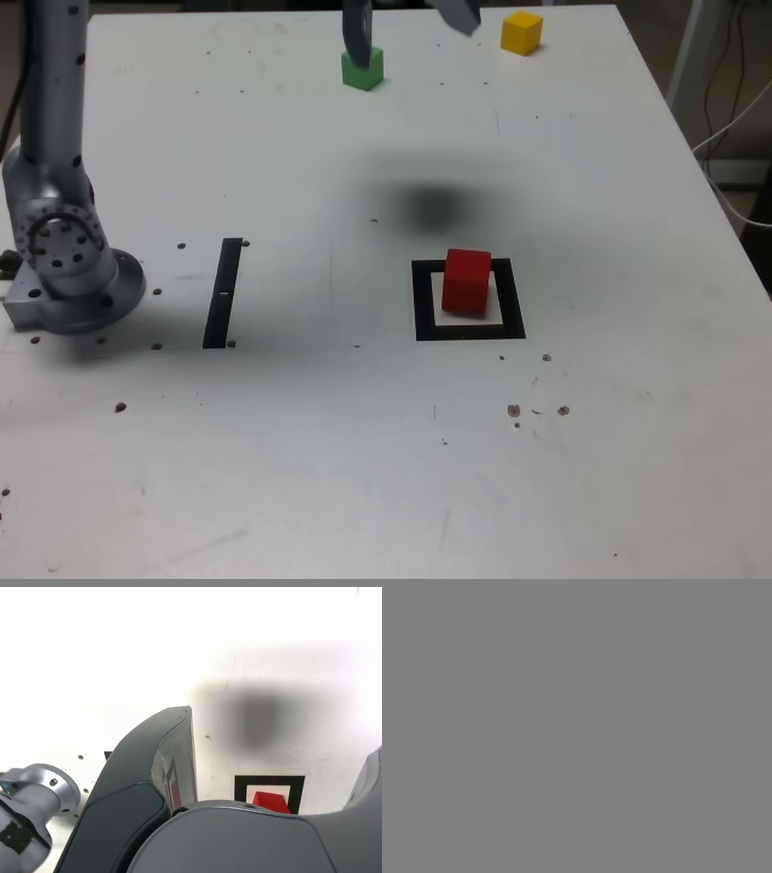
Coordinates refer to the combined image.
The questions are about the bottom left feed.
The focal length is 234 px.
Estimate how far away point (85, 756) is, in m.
0.353
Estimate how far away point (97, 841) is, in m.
0.060
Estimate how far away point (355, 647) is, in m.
0.245
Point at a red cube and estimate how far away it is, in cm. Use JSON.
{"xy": [272, 801], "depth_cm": 33.4}
